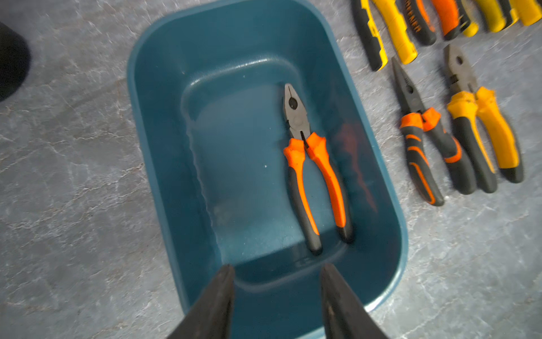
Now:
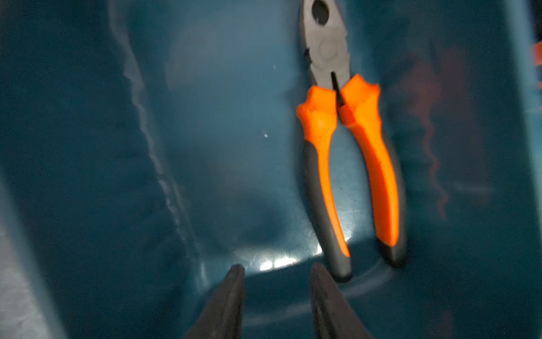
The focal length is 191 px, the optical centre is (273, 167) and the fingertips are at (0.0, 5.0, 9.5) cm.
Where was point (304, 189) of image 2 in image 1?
[290, 197]
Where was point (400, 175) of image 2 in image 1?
[342, 184]
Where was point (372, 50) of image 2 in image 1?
[320, 120]
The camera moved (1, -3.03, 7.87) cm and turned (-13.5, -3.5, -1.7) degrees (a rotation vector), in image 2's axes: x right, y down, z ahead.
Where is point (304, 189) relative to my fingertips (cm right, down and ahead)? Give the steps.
Same point in image 1: (290, 197)
Lens distortion: small
With the camera's turn undone = (290, 197) rotated by (13.5, 3.5, 1.7) degrees = (301, 152)
Parallax in y = 152 − 189 = -37 px
Pixels from centre = 152 − 167 = -15 px
Depth = (focal length × move down − pixels from centre × move ahead) / parallax = (191 × (-3.03) − (-15) × 7.87) / (-37) = (-578.73 − (-118.05)) / (-37) = -460.68 / (-37) = 12.5 cm
Right of the camera = (x − centre x) × depth / focal length = (304 − 273) × 12.5 / 191 = 2.0 cm
Down from the camera = (y − centre y) × depth / focal length = (189 − 167) × 12.5 / 191 = 1.4 cm
From the fingertips = (right, down, depth) − fingertips = (2.0, 1.4, 12.5) − (0.0, 5.0, 9.5) = (2.0, -3.6, 3.0) cm
Is that point where the fingertips would close? no
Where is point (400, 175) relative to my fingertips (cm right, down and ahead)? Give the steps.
Same point in image 1: (342, 184)
Lens distortion: small
With the camera's turn undone = (342, 184) rotated by (13.5, 3.5, 1.7) degrees = (356, 141)
Parallax in x = 356 − 400 = -44 px
Pixels from centre = 356 − 273 = 83 px
Depth = (focal length × move right − pixels from centre × move ahead) / parallax = (191 × 1 − 83 × 7.87) / (-44) = (191 − 653.21) / (-44) = -462.21 / (-44) = 10.5 cm
Right of the camera = (x − centre x) × depth / focal length = (400 − 273) × 10.5 / 191 = 7.0 cm
Down from the camera = (y − centre y) × depth / focal length = (175 − 167) × 10.5 / 191 = 0.4 cm
From the fingertips = (right, down, depth) − fingertips = (7.0, 0.4, 10.5) − (0.0, 5.0, 9.5) = (7.0, -4.6, 1.0) cm
Is that point where the fingertips would close? no
